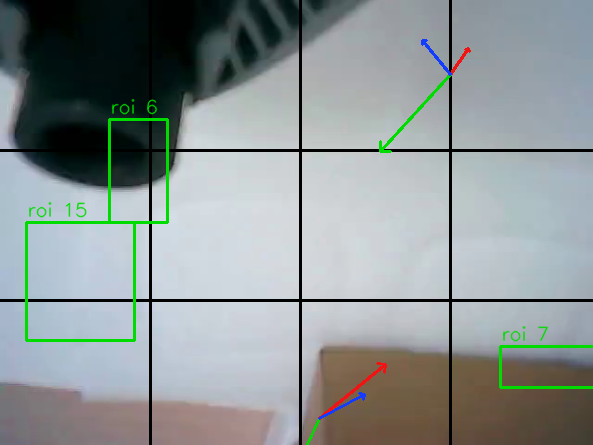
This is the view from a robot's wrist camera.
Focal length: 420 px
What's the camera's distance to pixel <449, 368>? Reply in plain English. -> Pixel <449, 368> appears at a camera distance of 17.7 cm.
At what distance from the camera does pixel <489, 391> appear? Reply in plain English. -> From the lens, pixel <489, 391> is about 17.1 cm away.
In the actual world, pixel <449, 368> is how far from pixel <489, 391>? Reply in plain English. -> The segment joining pixel <449, 368> and pixel <489, 391> has a length of 1.7 cm.
